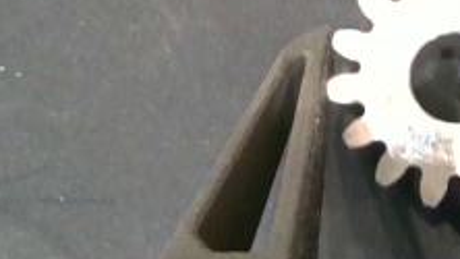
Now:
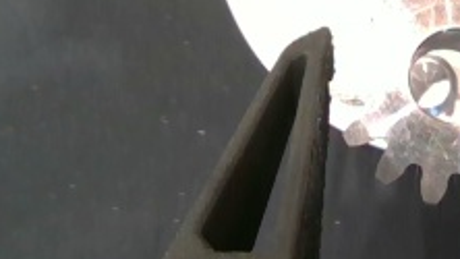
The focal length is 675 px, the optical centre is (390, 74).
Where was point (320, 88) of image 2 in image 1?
on the gripper
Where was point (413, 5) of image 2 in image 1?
moved
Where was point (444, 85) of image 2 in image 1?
moved
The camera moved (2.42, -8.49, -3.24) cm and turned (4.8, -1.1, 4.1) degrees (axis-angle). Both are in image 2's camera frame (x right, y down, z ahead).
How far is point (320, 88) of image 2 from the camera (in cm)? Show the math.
In image 1: it moves with the camera, so can't triangulate
Depth by eye ≈ 10.4 cm
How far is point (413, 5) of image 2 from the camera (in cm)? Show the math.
In image 1: it moved, so can't triangulate
Depth by eye ≈ 11.1 cm
